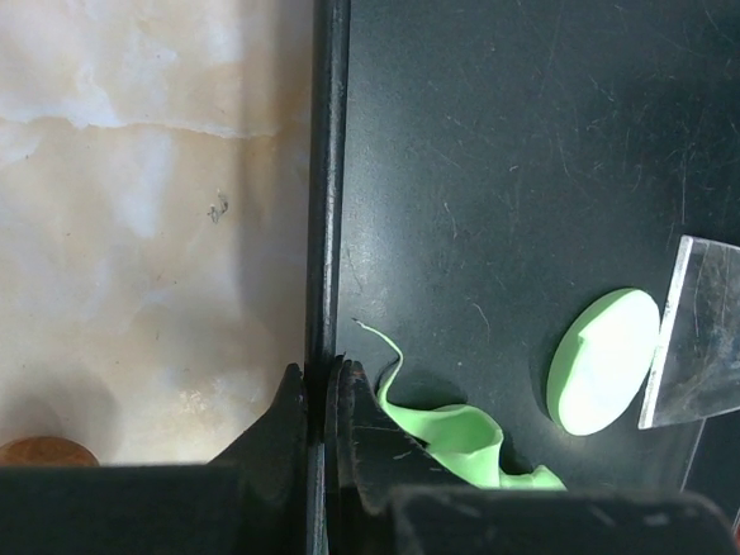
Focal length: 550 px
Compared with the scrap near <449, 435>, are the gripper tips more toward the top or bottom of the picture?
top

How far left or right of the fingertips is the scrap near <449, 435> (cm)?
right by 4.0 centimetres

